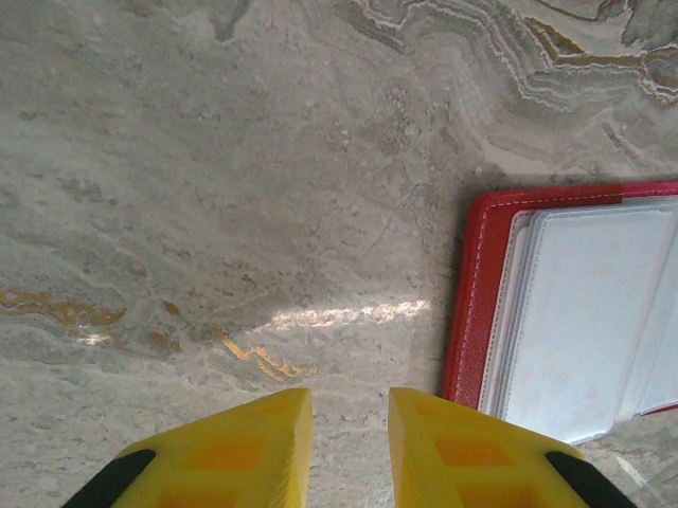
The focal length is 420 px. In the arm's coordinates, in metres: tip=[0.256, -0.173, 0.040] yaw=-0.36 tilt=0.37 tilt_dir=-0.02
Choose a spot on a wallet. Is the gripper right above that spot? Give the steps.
Wallet: pixel (564, 346)
Spot straight below the gripper: (315, 347)
Offset right in the picture ≈ 0.084 m
Offset up in the picture ≈ -0.011 m
Picture right, in the arm's axes = (cos(yaw), sin(yaw)) = (cos(-0.36), sin(-0.36)) = (0.936, -0.352)
Picture up, in the arm's axes = (-sin(yaw), cos(yaw)) = (0.352, 0.936)
Move = offset right × picture right + offset up × picture up = 0.084 × (0.936, -0.352) + (-0.011) × (0.352, 0.936) = (0.075, -0.040) m
New position = tip + move = (0.256, -0.173) + (0.075, -0.040) = (0.331, -0.213) m
Distance to move = √(0.075² + (-0.040)²) = 0.085 m
Lined up (within 0.02 m)? 0.085 ≥ 0.02, so no
